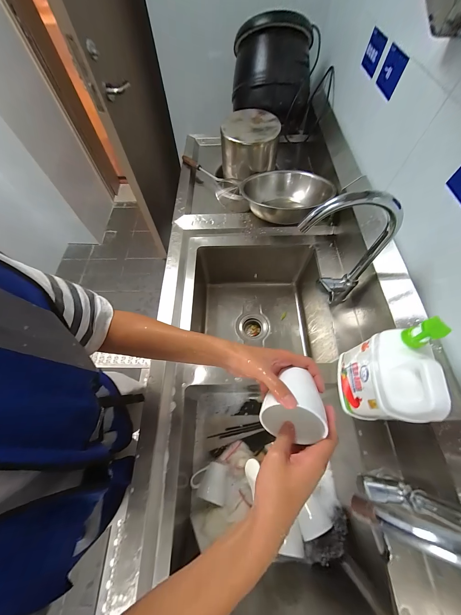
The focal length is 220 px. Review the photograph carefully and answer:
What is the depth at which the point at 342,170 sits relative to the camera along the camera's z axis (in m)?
1.119

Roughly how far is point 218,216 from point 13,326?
0.688 meters

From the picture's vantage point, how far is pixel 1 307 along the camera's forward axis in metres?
0.197

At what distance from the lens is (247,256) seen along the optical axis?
77.7 centimetres

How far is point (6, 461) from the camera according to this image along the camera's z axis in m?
0.186

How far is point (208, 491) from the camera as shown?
0.589m

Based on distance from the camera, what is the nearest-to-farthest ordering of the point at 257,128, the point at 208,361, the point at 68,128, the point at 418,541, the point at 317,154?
the point at 418,541 → the point at 208,361 → the point at 257,128 → the point at 317,154 → the point at 68,128

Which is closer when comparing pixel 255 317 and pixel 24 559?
pixel 24 559

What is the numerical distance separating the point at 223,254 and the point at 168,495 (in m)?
0.667

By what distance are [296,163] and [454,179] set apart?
75.8cm

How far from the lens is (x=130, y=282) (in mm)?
1558

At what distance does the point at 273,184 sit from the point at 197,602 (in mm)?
913

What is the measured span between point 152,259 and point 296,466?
1685 mm

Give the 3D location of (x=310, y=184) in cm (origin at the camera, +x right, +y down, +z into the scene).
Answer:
(27.5, -42.4, 74.7)

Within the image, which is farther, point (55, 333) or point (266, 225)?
point (266, 225)

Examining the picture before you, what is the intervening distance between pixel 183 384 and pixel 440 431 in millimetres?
507

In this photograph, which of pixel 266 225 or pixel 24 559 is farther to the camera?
pixel 266 225

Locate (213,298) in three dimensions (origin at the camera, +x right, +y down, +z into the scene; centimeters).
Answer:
(-7.2, -3.6, 91.1)

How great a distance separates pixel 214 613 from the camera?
0.630ft

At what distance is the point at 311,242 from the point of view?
72.6 centimetres

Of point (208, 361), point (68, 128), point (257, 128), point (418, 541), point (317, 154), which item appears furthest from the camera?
point (68, 128)

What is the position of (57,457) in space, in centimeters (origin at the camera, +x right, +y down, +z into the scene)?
(-18.4, 15.9, 23.1)

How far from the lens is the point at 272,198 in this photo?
31.52 inches
